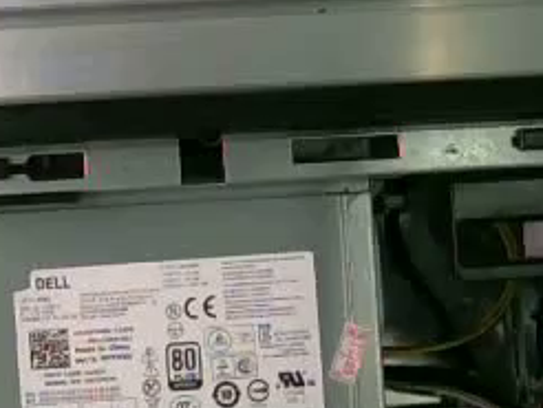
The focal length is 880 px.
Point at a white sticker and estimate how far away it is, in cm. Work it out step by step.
Location: (168, 342)
Endpoints: (19, 355), (319, 333)
Size in pixels = sqrt((319 - 19)**2 + (355 - 333)**2) = 301 px
Physical size ~ 7.7 cm
Depth = focal length * physical size / size in pixels = 880 * 7.7 / 301 = 22.5 cm
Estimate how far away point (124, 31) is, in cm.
38.5
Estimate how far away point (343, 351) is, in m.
0.225
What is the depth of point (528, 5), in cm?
38.8
